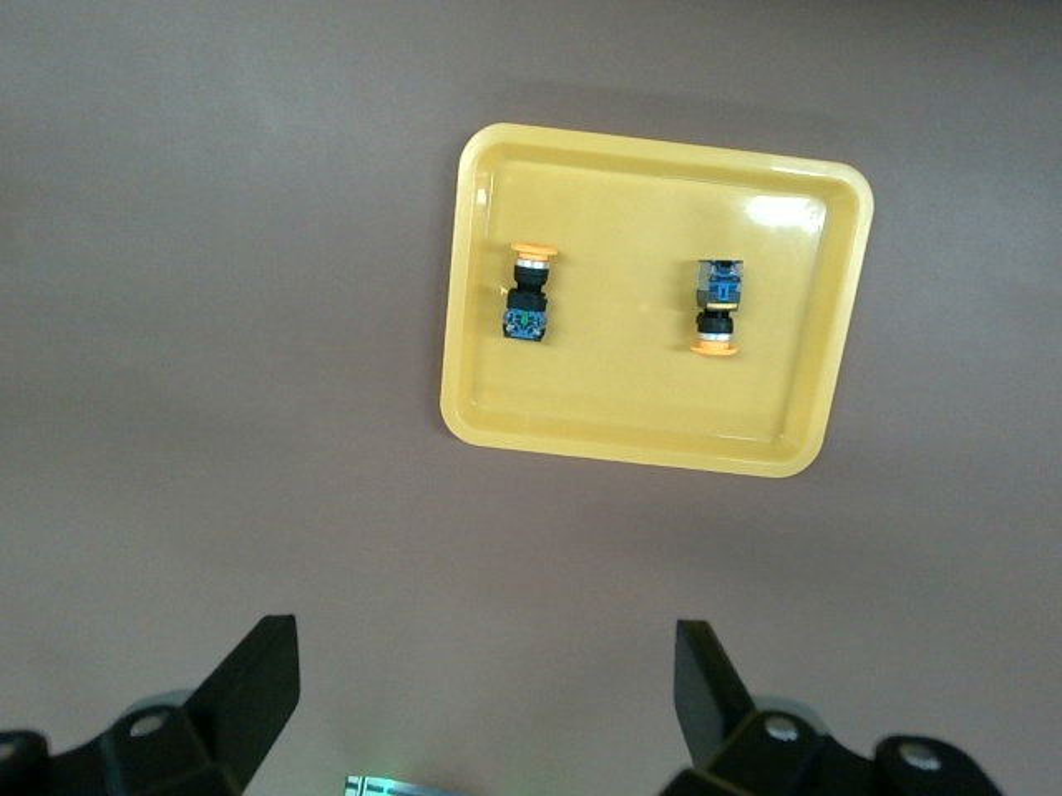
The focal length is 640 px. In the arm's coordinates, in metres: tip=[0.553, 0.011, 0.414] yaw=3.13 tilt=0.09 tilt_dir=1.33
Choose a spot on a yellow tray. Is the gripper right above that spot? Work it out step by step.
Yellow tray: pixel (614, 385)
Where the gripper would land: (527, 371)
Offset right in the picture ≈ 0.077 m
Offset up in the picture ≈ -0.013 m
Picture right, in the arm's axes = (cos(yaw), sin(yaw)) = (cos(3.13), sin(3.13)) = (-1.000, 0.012)
Picture up, in the arm's axes = (-sin(yaw), cos(yaw)) = (-0.012, -1.000)
Move = offset right * picture right + offset up * picture up = 0.077 * (-1.000, 0.012) + (-0.013) * (-0.012, -1.000) = (-0.077, 0.014) m
Target = tip + move = (0.553, 0.011) + (-0.077, 0.014) = (0.476, 0.025) m
Length of the move = sqrt((-0.077)^2 + 0.014^2) = 0.078 m
Lined up (within 0.02 m)? 0.078 >= 0.02, so no
